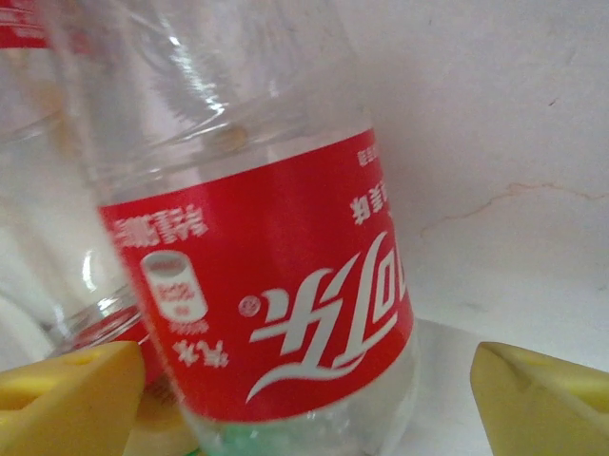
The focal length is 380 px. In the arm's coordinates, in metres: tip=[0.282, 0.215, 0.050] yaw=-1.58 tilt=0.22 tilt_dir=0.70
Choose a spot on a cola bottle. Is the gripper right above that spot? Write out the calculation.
Cola bottle: pixel (285, 313)
Where the gripper would land: (308, 361)
Gap right in the picture ≈ -0.001 m
Gap up in the picture ≈ 0.028 m
Picture right, in the arm's axes = (cos(yaw), sin(yaw)) = (cos(-1.58), sin(-1.58)) = (-0.009, -1.000)
Picture up, in the arm's axes = (-sin(yaw), cos(yaw)) = (1.000, -0.009)
Move = gap right * picture right + gap up * picture up = -0.001 * (-0.009, -1.000) + 0.028 * (1.000, -0.009) = (0.028, 0.001) m
New position = tip + move = (0.282, 0.215) + (0.028, 0.001) = (0.310, 0.216) m
Distance to move = sqrt(0.028^2 + 0.001^2) = 0.028 m
Lined up (within 0.02 m)? 0.028 >= 0.02, so no
